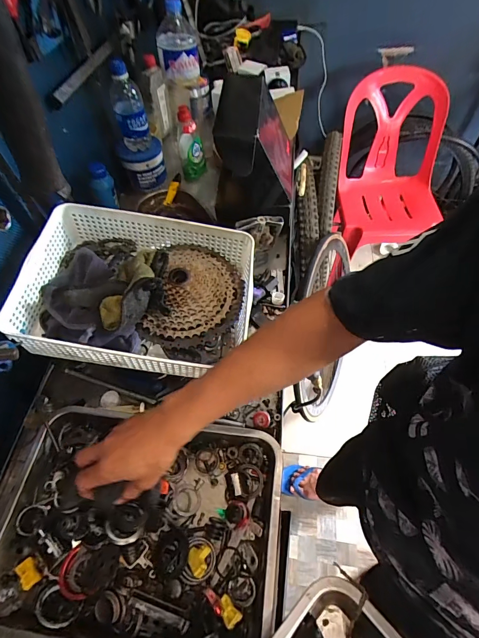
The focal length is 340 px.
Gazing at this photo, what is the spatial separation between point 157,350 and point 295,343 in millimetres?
255

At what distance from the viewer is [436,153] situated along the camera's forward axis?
1452mm

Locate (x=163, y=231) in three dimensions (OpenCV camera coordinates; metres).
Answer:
(-0.131, -0.151, 0.586)

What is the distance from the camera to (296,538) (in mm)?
1147

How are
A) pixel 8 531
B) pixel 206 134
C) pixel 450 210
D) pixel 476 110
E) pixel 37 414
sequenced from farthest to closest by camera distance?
1. pixel 450 210
2. pixel 476 110
3. pixel 206 134
4. pixel 37 414
5. pixel 8 531

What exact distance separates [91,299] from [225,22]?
1.391 metres

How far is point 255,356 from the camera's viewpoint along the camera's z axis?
368 millimetres

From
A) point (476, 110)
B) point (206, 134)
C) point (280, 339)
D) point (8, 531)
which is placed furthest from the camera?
point (476, 110)

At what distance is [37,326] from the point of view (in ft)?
1.717

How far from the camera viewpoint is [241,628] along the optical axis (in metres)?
0.388

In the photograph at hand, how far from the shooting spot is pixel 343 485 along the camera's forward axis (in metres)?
0.740

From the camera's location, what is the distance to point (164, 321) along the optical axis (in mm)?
510

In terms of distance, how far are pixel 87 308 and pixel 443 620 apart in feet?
1.921

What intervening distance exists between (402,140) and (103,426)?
1576mm

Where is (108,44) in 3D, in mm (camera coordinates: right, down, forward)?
(-281, -590, 725)

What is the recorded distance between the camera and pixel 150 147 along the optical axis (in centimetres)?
80.7

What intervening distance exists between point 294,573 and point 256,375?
3.498 feet

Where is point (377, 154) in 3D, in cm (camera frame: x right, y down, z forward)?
(58.6, -70.0, 143.4)

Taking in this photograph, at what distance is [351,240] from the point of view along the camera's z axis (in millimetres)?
1346

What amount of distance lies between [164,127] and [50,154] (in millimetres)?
754

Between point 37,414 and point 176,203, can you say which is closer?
point 37,414

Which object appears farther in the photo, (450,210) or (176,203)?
(450,210)

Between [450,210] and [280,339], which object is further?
[450,210]
